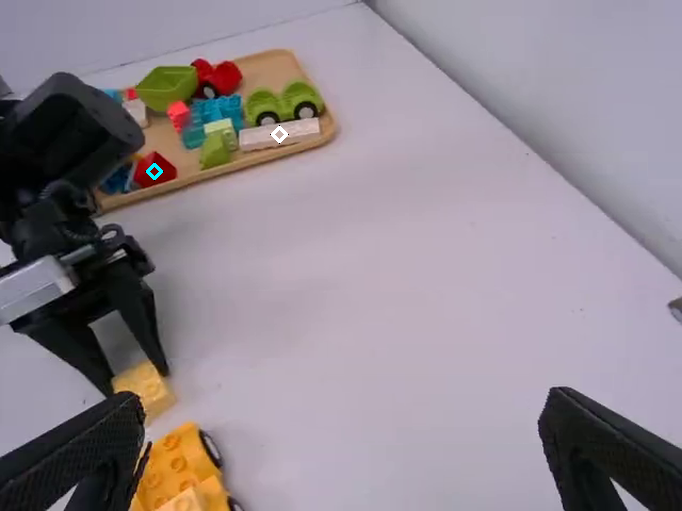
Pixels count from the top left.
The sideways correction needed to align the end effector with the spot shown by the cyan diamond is 206 mm left.
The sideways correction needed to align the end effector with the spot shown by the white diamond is 76 mm left.
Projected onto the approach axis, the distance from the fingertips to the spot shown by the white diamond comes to 436 mm.
